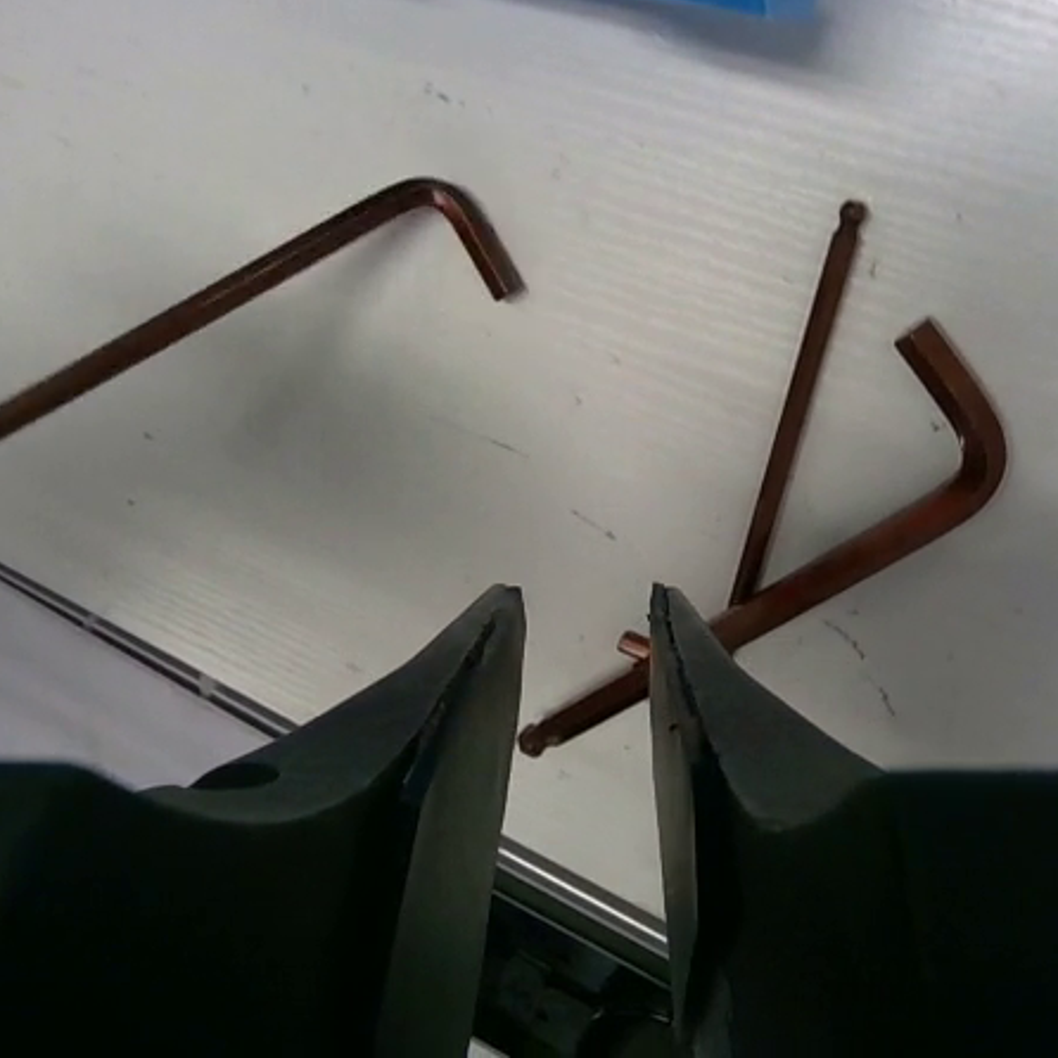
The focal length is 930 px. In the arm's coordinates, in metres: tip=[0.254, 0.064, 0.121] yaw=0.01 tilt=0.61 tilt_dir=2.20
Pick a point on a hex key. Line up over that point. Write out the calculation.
Hex key: at (451, 202)
Spot straight below the gripper: (761, 415)
Offset right in the picture ≈ -0.087 m
Offset up in the picture ≈ 0.051 m
Picture right, in the arm's axes = (cos(yaw), sin(yaw)) = (cos(0.01), sin(0.01)) = (1.000, 0.010)
Picture up, in the arm's axes = (-sin(yaw), cos(yaw)) = (-0.010, 1.000)
Move = offset right × picture right + offset up × picture up = -0.087 × (1.000, 0.010) + 0.051 × (-0.010, 1.000) = (-0.088, 0.050) m
New position = tip + move = (0.254, 0.064) + (-0.088, 0.050) = (0.166, 0.114) m
Distance to move = √((-0.088)² + 0.050²) = 0.101 m
Lined up to begin with (within 0.02 m)? 0.101 ≥ 0.02, so no
